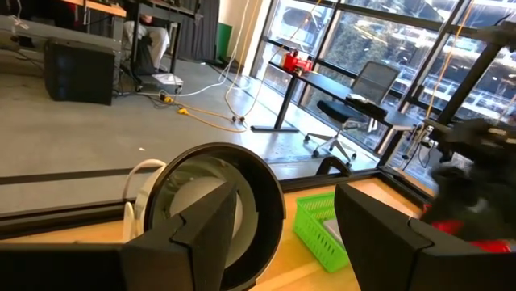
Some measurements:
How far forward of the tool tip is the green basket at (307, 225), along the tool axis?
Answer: Close to 9.2 inches.
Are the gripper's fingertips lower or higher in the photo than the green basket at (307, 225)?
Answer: In the photo, the gripper's fingertips appear higher than the green basket at (307, 225).
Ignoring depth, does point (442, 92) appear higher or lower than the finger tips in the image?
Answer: Point (442, 92) is higher in the image.
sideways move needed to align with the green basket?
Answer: Roughly 2.4 inches right.
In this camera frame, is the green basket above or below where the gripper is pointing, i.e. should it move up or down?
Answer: Head down to aim at the green basket.
